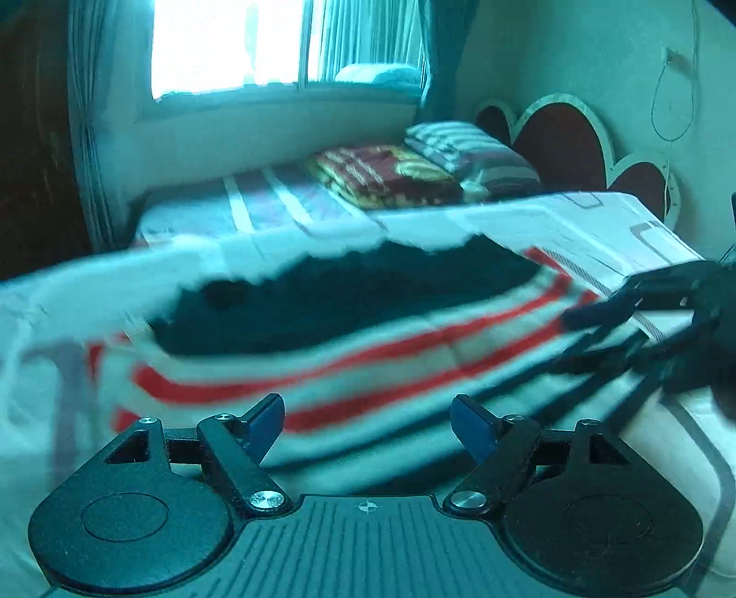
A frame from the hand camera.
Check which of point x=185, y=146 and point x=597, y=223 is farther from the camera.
Point x=185, y=146
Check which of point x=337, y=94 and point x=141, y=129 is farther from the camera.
Point x=337, y=94
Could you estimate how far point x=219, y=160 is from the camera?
1.48 m
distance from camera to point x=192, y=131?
1.32 m
